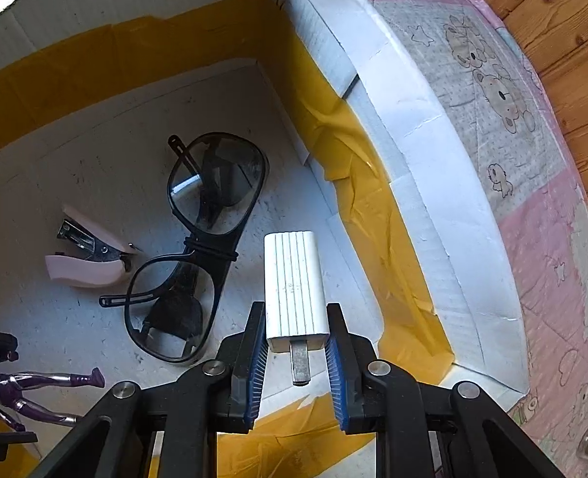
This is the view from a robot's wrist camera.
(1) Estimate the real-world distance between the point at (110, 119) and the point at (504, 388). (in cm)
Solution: 26.6
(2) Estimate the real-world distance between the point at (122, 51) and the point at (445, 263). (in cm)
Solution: 19.1
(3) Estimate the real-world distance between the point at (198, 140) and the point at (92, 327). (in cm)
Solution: 13.9
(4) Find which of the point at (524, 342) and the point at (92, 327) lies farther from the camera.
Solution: point at (92, 327)
